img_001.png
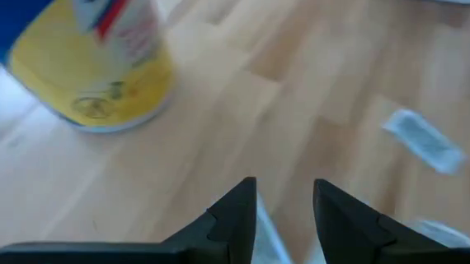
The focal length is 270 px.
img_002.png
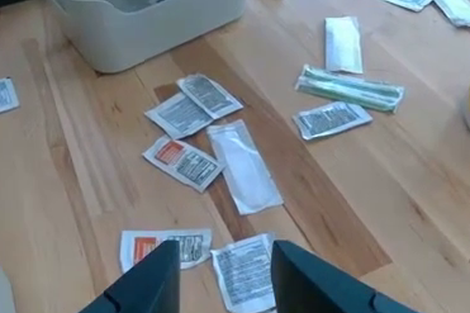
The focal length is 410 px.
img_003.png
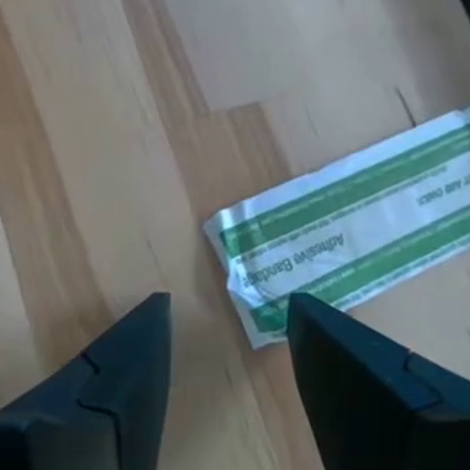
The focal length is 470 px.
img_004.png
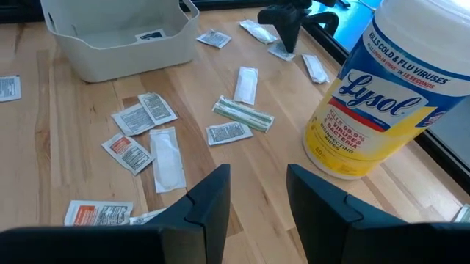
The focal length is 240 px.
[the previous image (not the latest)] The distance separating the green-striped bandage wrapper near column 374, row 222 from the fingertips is 4.1 centimeters.
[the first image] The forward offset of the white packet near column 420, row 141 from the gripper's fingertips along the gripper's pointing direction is 12.6 centimeters.
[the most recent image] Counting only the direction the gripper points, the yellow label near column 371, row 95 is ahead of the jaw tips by 11.9 centimeters.
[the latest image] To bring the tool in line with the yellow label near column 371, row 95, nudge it right.
